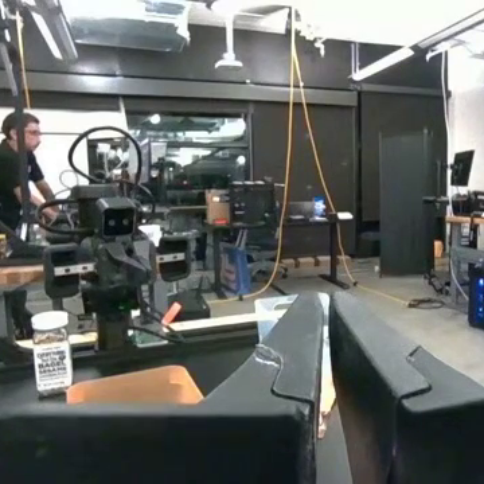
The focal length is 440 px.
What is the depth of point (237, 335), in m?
0.801
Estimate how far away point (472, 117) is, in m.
5.127
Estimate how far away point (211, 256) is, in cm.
509.5
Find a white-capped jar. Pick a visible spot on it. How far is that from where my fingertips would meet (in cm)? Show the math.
Where the fingertips would meet: pixel (333, 314), depth ≈ 10.9 cm
White-capped jar: pixel (53, 350), depth ≈ 58.9 cm
Forward = object depth - fingertip depth = 58.9 - 10.9 = 48.0 cm
Right of the fingertips ≈ -33.3 cm
Down from the fingertips ≈ 13.1 cm
Distance = √(forward² + right² + down²) = √(48.0² + (-33.3)² + 13.1²) = 59.9 cm
